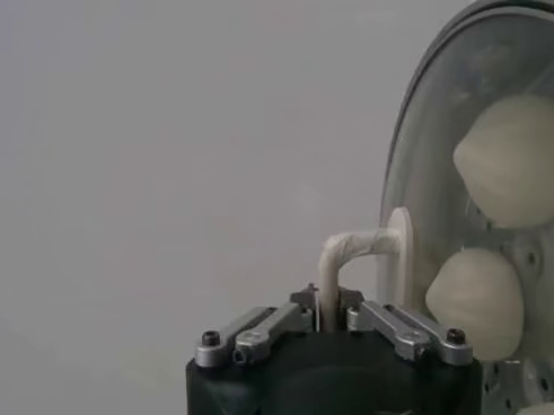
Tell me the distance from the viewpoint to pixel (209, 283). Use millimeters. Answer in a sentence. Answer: From where the picture was taken, pixel (209, 283) is about 526 mm away.
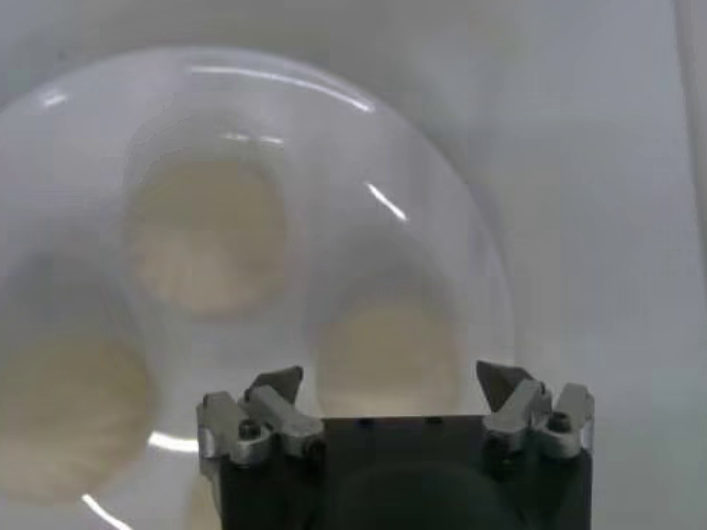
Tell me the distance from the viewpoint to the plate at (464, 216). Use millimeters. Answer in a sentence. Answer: From where the picture was taken, the plate at (464, 216) is about 269 mm away.
